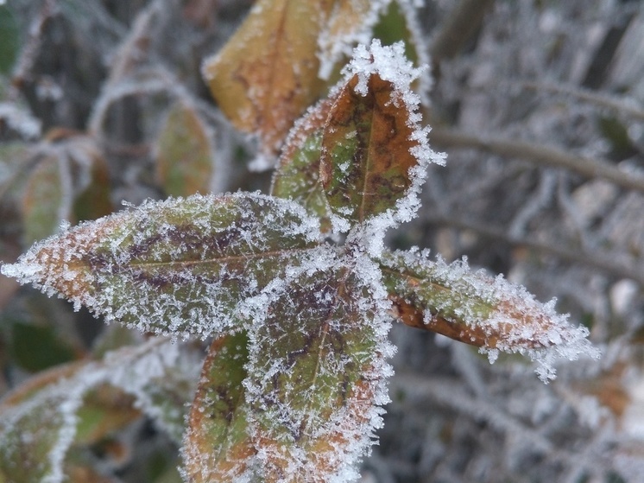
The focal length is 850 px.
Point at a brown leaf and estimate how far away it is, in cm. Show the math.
Location: (367, 150)
Endpoints: (358, 221), (375, 74)
Apparent size = sqrt((375 - 358)**2 + (221 - 74)**2) = 148 px
Physical size ~ 2.1 cm
Distance from the camera = focal length * physical size / apparent size = 850 * 2.1 / 148 = 12.1 cm
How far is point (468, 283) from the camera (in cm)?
12.1
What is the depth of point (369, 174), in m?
0.122
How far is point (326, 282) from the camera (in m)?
0.121
